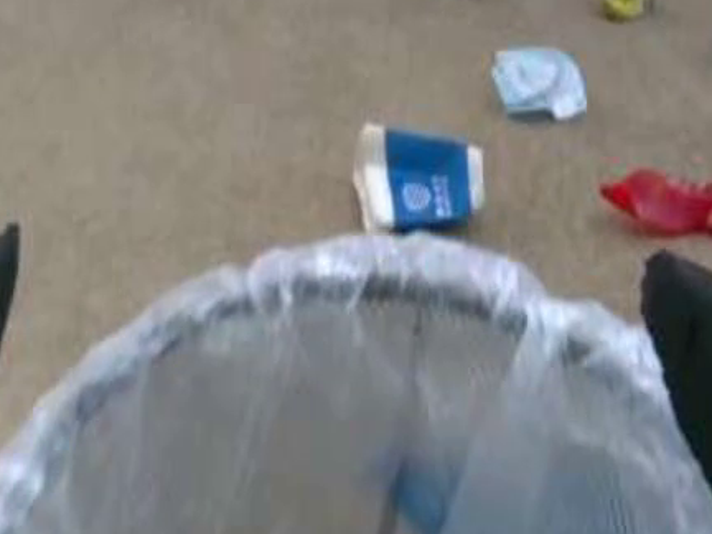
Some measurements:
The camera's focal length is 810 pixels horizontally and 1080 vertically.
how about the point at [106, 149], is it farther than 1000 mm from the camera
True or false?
false
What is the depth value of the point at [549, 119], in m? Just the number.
0.977
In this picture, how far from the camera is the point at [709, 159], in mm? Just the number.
964
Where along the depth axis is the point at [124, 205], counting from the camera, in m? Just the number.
0.766
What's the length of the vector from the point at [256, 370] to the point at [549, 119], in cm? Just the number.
74.3
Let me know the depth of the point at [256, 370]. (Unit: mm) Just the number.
301
